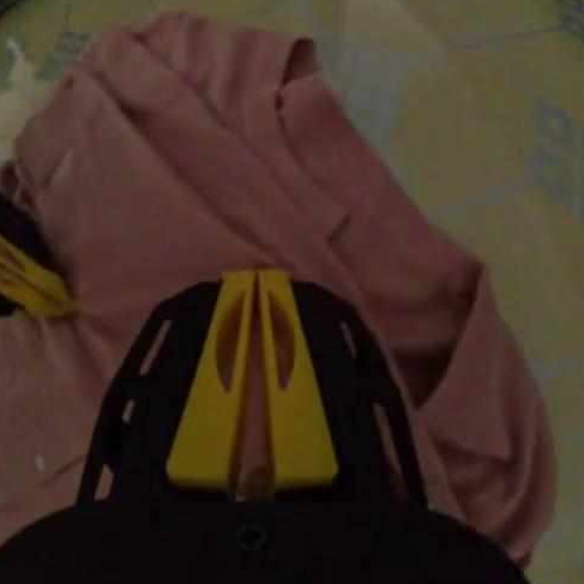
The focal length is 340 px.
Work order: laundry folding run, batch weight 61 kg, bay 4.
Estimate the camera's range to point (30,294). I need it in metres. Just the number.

0.180

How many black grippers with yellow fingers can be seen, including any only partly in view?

Two grippers can be seen.

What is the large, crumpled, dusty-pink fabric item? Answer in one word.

Garment

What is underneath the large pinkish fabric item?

It is lying on a pale yellowish surface with faint bluish-grey markings.

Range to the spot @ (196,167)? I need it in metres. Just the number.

0.198

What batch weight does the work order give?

61 kg

